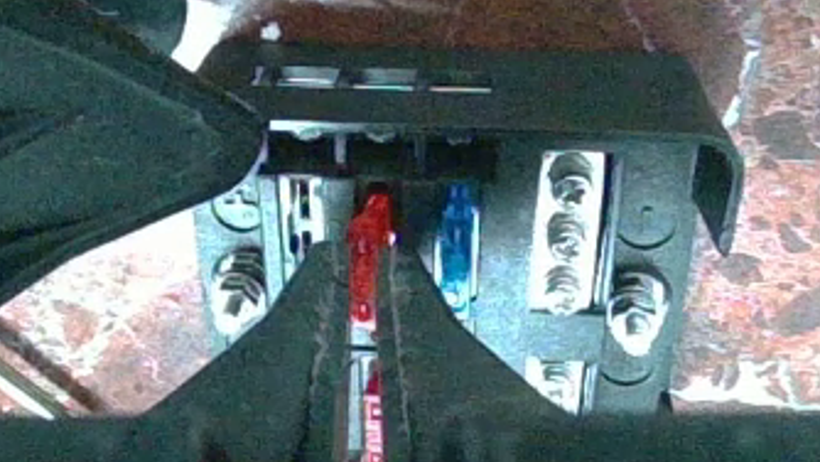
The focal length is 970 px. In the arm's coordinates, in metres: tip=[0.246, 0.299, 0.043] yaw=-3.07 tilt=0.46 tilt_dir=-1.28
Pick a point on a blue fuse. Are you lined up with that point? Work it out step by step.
Blue fuse: pixel (457, 222)
Where the gripper would land: (364, 165)
Error right in the picture ≈ 0.017 m
Error up in the picture ≈ 0.006 m (measured in the arm's xy plane; from this camera angle, the point appears below the landing spot)
Picture right, in the arm's axes = (cos(yaw), sin(yaw)) = (cos(-3.07), sin(-3.07)) = (-0.997, -0.072)
Picture up, in the arm's axes = (-sin(yaw), cos(yaw)) = (0.072, -0.997)
Move = error right * picture right + error up * picture up = 0.017 * (-0.997, -0.072) + 0.006 * (0.072, -0.997) = (-0.017, -0.007) m
Goal = tip + move = (0.246, 0.299) + (-0.017, -0.007) = (0.229, 0.292) m
Distance to move = sqrt((-0.017)^2 + (-0.007)^2) = 0.018 m
Lined up (within 0.02 m)? 0.018 < 0.02, so yes
